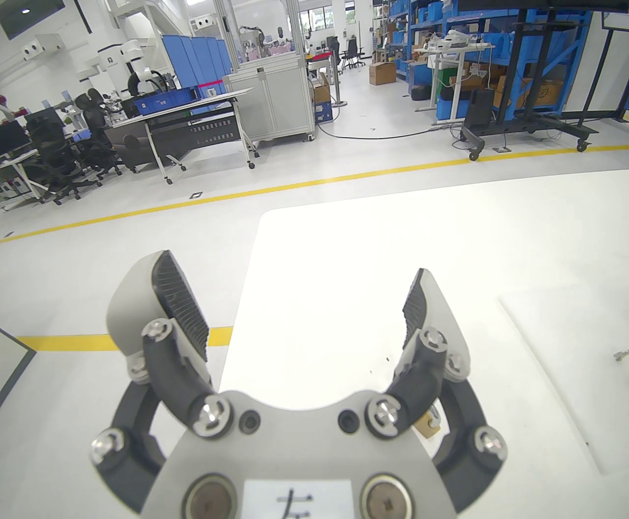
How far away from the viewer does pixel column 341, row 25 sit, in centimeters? 559
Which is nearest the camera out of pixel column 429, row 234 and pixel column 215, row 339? pixel column 429, row 234
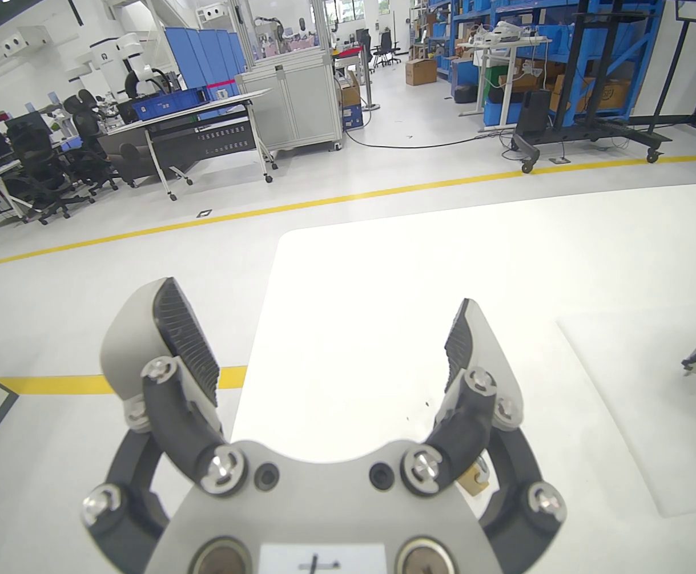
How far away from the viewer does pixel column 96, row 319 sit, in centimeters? 153
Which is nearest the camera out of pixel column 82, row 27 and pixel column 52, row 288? pixel column 52, row 288
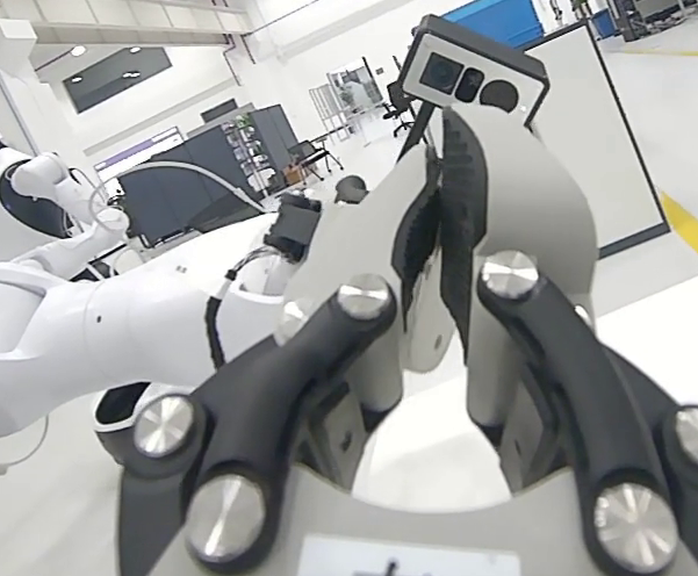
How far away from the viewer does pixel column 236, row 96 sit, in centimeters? 647
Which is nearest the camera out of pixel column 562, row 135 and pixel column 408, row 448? pixel column 408, row 448
